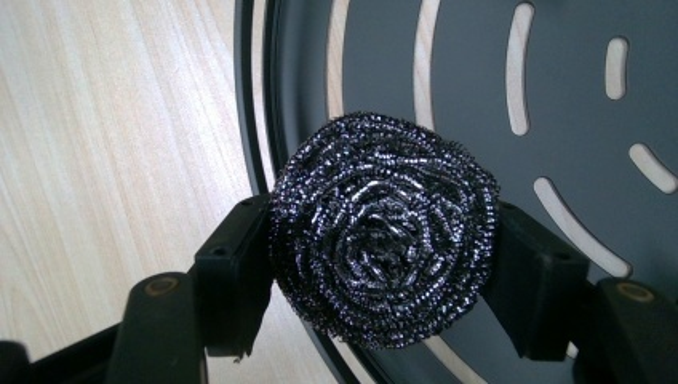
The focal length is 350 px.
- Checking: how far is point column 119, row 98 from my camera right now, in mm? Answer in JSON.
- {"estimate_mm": 178}
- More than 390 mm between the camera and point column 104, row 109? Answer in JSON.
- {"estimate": false}
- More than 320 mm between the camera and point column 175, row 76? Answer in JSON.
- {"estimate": false}
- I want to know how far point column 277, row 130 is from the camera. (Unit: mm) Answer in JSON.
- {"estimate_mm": 164}
